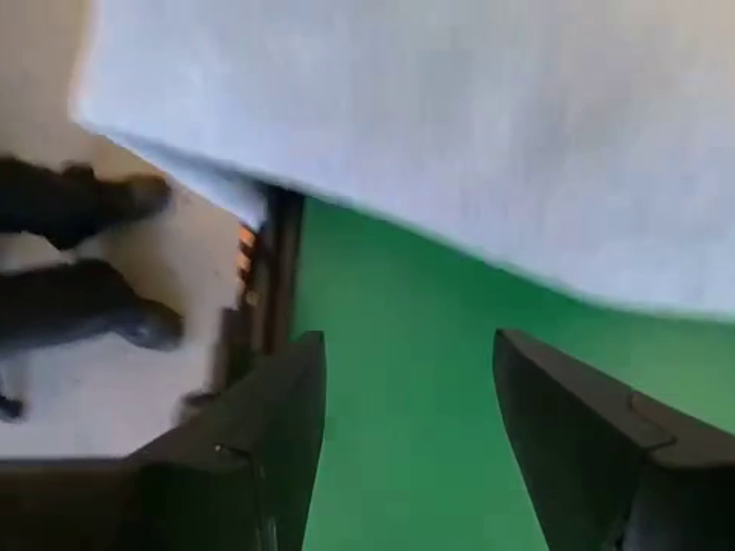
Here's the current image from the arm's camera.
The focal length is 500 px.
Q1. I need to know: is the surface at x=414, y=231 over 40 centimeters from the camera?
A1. no

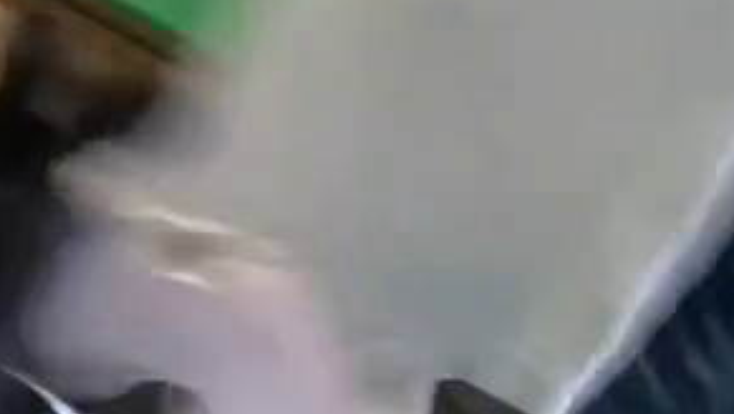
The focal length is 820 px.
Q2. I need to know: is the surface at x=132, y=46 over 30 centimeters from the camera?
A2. yes

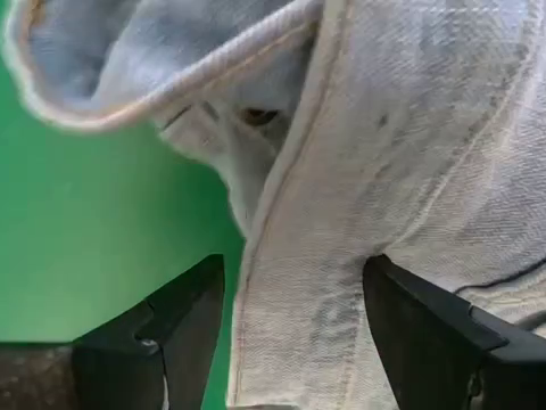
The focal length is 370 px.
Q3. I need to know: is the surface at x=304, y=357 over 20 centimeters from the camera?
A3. no

